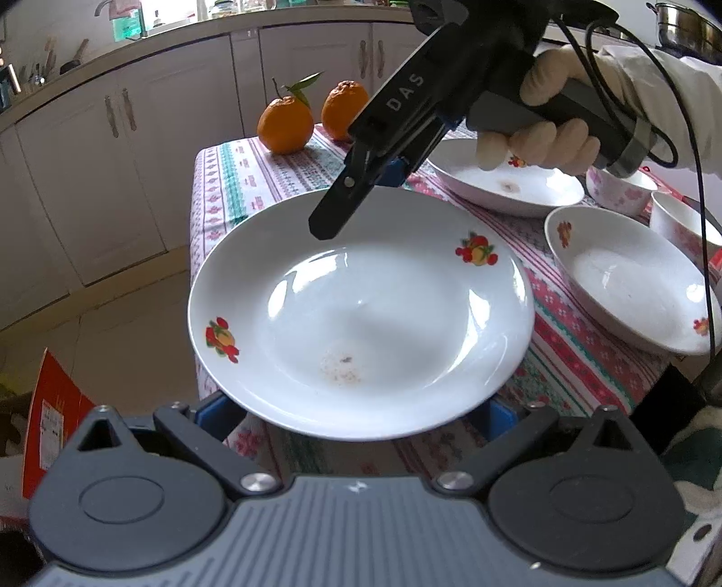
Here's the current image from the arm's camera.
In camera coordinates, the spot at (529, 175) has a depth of 35.2 cm.
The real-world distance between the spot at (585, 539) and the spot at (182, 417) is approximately 10.1 cm.
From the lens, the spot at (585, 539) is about 3.6 cm away.
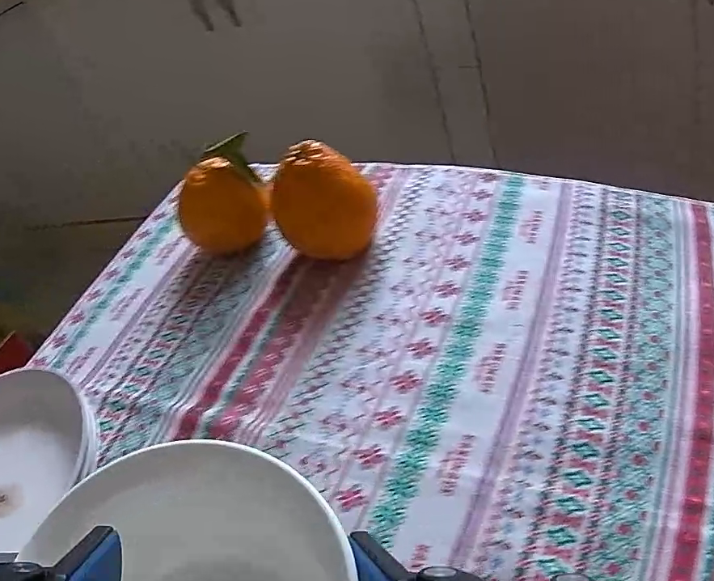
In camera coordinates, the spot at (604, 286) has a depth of 39.2 cm.
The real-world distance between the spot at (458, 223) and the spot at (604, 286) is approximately 12.9 cm.
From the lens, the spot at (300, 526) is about 14.4 cm away.
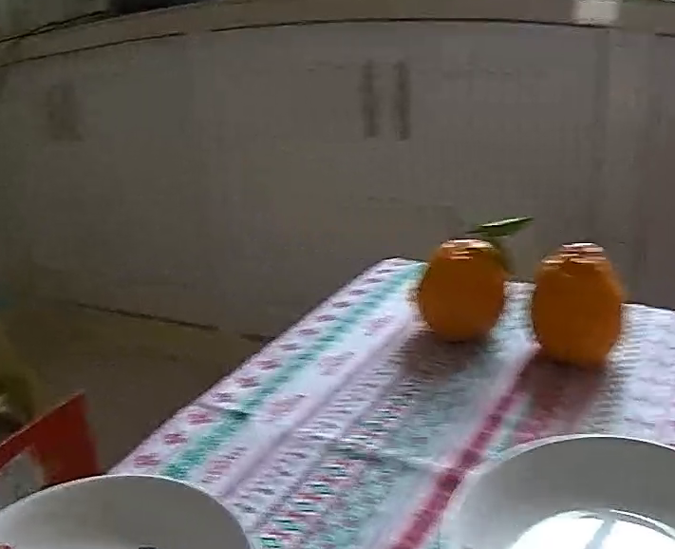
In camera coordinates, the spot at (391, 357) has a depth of 54.9 cm.
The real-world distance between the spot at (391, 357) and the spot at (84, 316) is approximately 145.9 cm.
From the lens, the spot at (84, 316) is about 181.7 cm away.
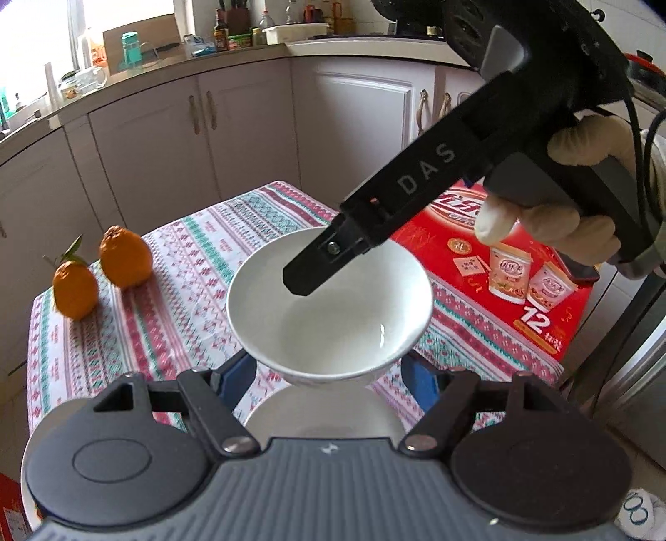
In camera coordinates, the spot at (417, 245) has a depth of 45.4 cm.
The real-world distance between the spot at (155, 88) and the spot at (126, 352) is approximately 85.0 cm.
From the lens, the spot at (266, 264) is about 17.7 cm away.
